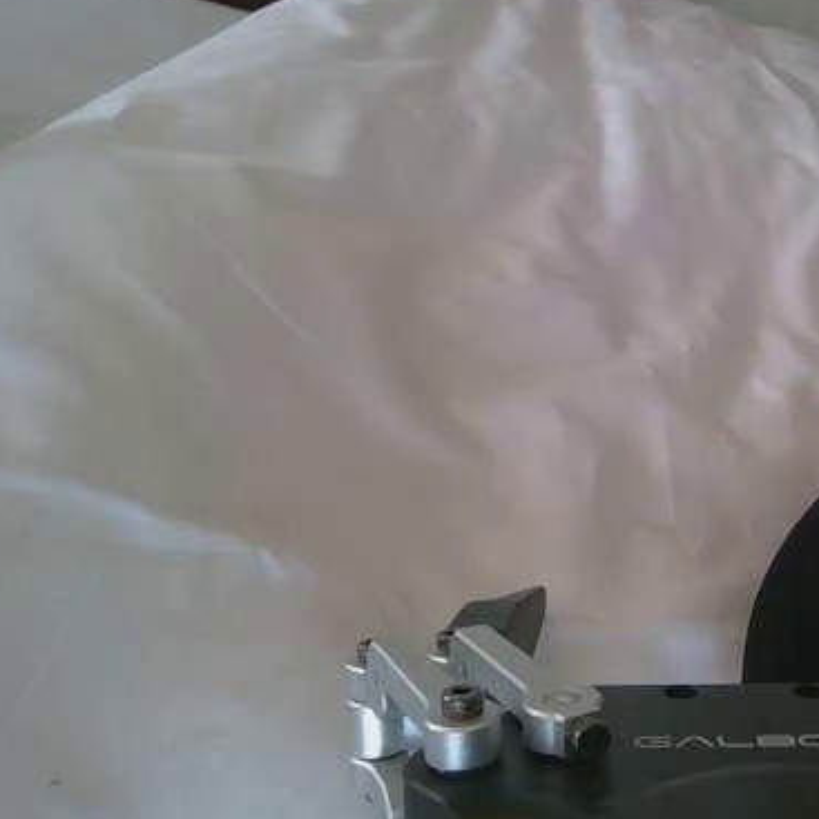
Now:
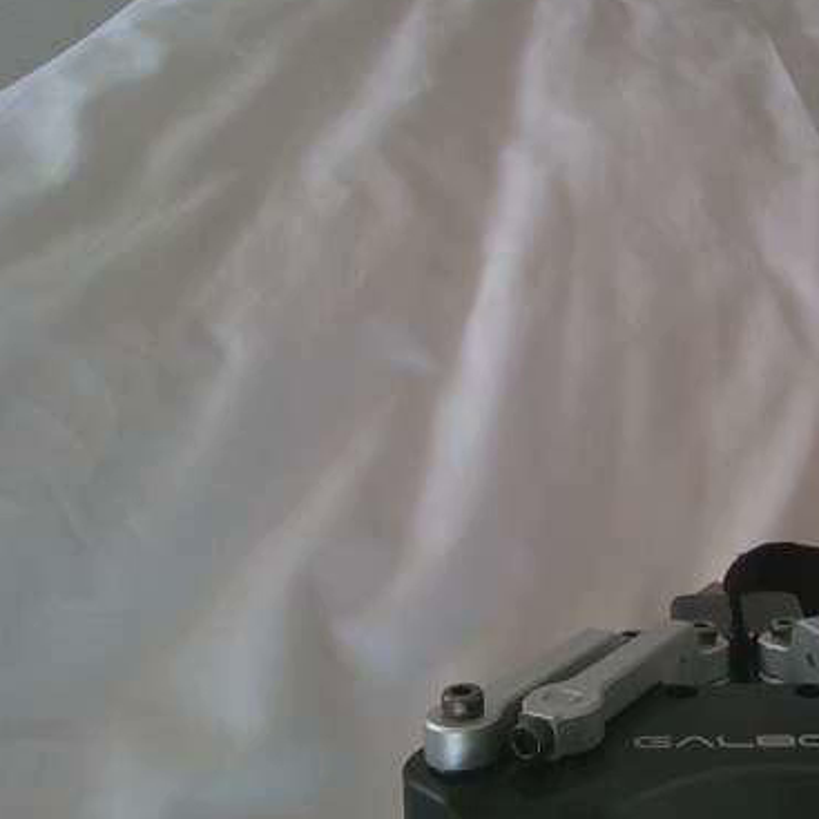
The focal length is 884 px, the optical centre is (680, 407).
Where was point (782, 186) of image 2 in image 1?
[784, 108]
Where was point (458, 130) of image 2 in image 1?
[562, 52]
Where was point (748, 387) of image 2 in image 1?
[783, 184]
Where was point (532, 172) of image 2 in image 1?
[618, 77]
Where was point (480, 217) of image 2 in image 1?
[594, 90]
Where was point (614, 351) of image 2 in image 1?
[697, 156]
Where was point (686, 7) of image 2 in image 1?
[692, 21]
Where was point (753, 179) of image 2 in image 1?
[764, 103]
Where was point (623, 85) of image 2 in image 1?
[663, 49]
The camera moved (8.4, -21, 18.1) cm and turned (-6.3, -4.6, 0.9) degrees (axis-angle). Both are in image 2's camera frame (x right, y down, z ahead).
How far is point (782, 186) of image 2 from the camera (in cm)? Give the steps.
Match in image 1: (784, 108)
Lens distortion: small
Corrected for the turn = (784, 108) rotated by (6.3, 4.6, -0.9) degrees = (858, -12)
Shift in y = -12 - 186 = -198 px
Pixels from centre = -12 - 407 = -419 px
Depth = (focal length · move down - pixels from centre · move ahead) / shift = (884 · (-21) - (-419) · 18.1) / (-198) = (-18564 - (-7583.9)) / (-198) = -10980.1 / (-198) = 55.5 cm
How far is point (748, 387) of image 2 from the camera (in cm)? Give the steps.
Match in image 1: (783, 184)
Lens distortion: small
Corrected for the turn = (783, 184) rotated by (6.3, 4.6, -0.9) degrees = (856, 71)
Shift in y = 71 - 387 = -316 px
Pixels from centre = 71 - 407 = -336 px
Depth = (focal length · move down - pixels from centre · move ahead) / shift = (884 · (-21) - (-336) · 18.1) / (-316) = (-18564 - (-6081.6)) / (-316) = -12482.4 / (-316) = 39.5 cm
